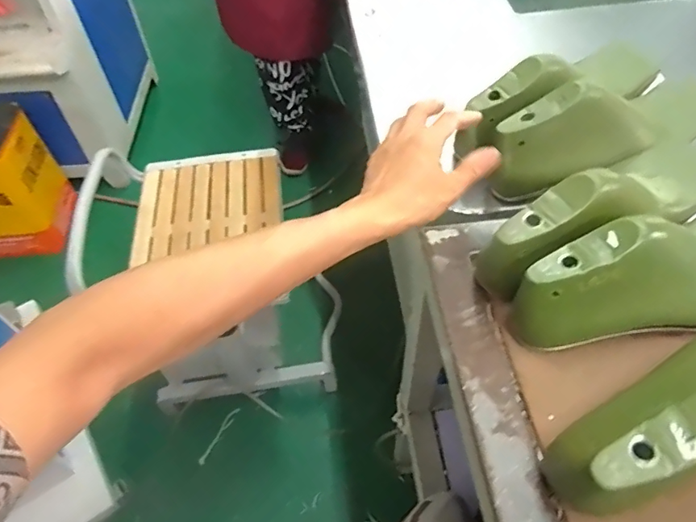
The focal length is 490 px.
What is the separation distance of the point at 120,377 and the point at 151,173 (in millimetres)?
825

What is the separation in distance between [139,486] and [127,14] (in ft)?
4.994

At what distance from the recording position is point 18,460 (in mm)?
223

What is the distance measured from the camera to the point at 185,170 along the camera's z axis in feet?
3.407

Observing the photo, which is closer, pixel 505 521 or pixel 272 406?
pixel 505 521

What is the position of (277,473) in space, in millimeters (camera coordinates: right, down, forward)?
(-148, 450, 1041)

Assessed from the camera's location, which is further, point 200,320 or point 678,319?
point 678,319

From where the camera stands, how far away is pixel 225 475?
1.043m

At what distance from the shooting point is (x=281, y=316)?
48.62 inches

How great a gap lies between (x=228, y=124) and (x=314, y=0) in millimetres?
691

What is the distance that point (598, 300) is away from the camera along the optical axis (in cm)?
35.7

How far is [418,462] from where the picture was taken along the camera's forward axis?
28.52 inches

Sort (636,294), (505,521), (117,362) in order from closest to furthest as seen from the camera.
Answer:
(117,362) < (505,521) < (636,294)

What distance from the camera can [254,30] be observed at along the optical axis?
55.90 inches

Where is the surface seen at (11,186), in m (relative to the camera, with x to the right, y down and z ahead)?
(-0.843, -0.185, 1.239)

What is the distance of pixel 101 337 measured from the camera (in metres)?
0.281

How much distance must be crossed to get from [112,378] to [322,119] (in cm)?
147.6

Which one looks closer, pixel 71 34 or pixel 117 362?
pixel 117 362

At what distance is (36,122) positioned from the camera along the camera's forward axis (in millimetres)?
1352

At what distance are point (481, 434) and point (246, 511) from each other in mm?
808

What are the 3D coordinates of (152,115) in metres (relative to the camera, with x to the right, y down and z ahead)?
(-0.783, -0.582, 1.989)

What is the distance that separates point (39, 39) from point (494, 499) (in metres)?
1.498

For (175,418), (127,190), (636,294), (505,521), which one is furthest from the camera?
(127,190)
